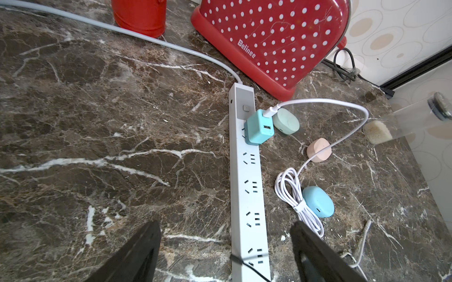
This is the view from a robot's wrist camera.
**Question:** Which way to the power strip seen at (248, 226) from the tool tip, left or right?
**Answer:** Looks like right.

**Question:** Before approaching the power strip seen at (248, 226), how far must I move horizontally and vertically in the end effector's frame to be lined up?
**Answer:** Move the gripper 3.4 centimeters right and 11.0 centimeters down.

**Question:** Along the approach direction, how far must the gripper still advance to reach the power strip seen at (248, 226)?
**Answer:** 8.2 centimeters.

